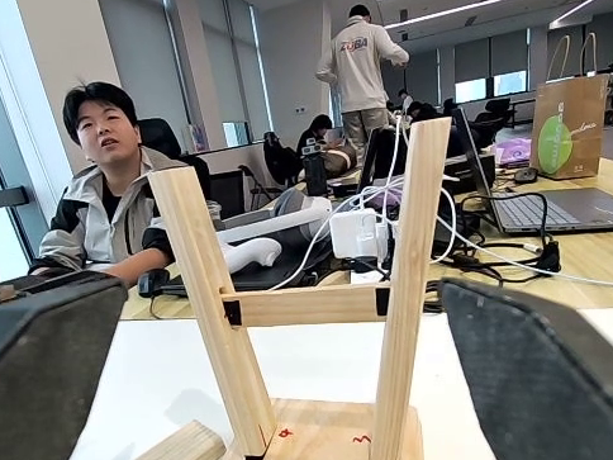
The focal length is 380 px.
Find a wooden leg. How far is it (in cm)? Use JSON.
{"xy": [429, 134], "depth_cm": 20.1}
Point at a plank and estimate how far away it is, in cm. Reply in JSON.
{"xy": [183, 456], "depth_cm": 29.5}
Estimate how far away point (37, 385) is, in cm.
6.8
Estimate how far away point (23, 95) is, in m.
1.408
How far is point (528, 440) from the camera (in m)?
0.068
